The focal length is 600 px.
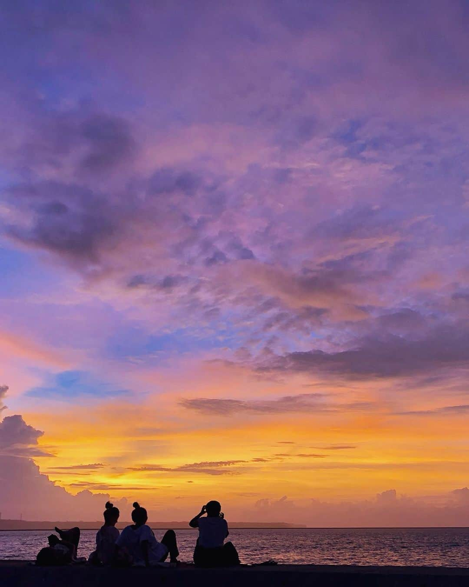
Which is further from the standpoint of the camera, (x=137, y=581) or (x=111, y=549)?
(x=111, y=549)

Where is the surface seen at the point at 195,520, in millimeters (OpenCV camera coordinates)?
(-831, 4850, 12844)

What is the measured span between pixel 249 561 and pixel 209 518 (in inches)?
2200

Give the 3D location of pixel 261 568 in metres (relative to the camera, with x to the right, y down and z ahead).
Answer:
(0.46, 4.76, 10.39)

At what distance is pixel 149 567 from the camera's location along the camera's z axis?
11.4 meters

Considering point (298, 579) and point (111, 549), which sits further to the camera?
point (111, 549)

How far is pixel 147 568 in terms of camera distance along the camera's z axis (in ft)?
36.7

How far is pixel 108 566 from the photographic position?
461 inches

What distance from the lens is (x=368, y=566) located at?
10.6 meters

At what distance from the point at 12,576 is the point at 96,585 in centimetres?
189

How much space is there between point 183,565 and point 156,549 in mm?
642

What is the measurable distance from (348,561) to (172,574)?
251 feet

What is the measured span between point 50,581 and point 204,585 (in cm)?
323

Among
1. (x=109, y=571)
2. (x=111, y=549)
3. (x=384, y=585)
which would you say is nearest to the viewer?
(x=384, y=585)

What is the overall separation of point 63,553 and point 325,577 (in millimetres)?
6020

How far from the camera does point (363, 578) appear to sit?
9.34m

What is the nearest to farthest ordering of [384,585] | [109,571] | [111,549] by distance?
1. [384,585]
2. [109,571]
3. [111,549]

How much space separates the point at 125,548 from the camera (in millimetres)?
11758

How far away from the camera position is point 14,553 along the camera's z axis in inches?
3115

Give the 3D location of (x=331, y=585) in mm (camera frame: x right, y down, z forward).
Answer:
(1524, 4587, 9438)

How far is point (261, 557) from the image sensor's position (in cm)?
7912

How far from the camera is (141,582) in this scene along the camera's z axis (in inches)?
417

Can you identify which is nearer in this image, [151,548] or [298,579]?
[298,579]
